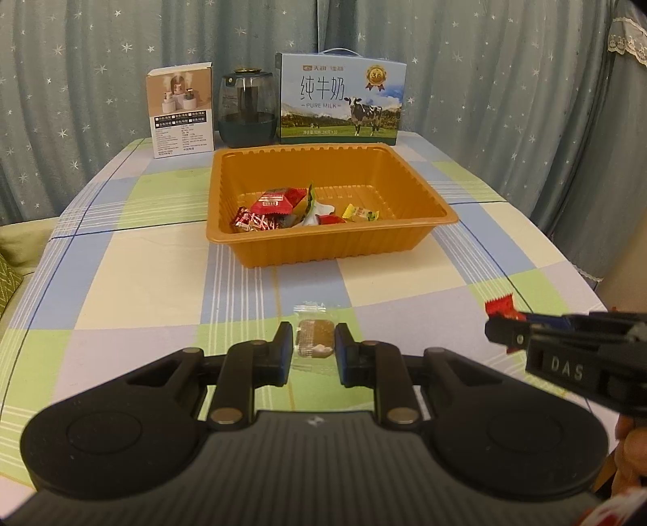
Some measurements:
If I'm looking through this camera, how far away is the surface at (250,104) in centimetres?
53.8 centimeters.
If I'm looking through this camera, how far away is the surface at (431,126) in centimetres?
87.5 centimeters.
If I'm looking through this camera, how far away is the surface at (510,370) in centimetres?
23.4 centimeters.
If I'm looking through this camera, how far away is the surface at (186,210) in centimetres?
40.9 centimeters.
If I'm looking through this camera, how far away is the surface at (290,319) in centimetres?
28.1 centimeters.
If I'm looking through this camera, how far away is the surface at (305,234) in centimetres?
28.0 centimeters.
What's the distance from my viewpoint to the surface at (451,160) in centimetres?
63.8 centimeters.
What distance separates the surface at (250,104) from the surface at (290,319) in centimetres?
45.4 centimeters.
